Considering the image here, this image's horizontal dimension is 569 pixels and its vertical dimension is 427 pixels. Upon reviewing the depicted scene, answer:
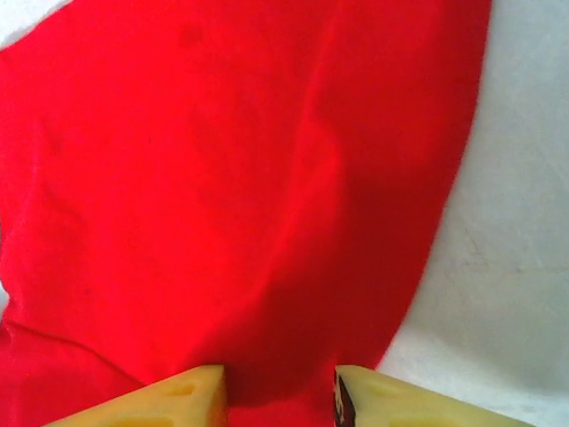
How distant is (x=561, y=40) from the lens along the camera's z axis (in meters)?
0.081

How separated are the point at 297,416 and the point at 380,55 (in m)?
0.087

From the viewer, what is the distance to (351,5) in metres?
0.095

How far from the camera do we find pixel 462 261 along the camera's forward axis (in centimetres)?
9.4

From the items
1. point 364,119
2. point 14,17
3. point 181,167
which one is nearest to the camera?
point 364,119

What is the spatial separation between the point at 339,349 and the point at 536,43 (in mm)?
74

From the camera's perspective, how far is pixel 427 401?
74 millimetres

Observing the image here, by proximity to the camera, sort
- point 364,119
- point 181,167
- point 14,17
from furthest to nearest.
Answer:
point 14,17 → point 181,167 → point 364,119

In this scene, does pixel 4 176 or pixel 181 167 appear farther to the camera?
pixel 4 176

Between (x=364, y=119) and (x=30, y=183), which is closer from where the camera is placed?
(x=364, y=119)

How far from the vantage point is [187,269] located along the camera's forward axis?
127 millimetres

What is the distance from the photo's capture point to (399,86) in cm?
9.2

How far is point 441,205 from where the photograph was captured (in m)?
0.094

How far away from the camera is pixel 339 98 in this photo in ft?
0.318

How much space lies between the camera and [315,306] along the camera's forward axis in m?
0.103

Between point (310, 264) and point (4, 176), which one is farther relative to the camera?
point (4, 176)

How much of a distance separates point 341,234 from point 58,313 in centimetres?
11.2

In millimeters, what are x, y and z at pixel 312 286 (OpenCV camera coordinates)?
(6, 16, 102)

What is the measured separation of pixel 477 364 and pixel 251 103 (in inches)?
3.08

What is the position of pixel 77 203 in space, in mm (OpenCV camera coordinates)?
(-67, -3, 145)

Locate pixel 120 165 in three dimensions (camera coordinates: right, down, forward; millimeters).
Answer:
(-49, -15, 135)

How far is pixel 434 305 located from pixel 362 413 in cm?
3.7

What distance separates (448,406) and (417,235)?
0.036 m
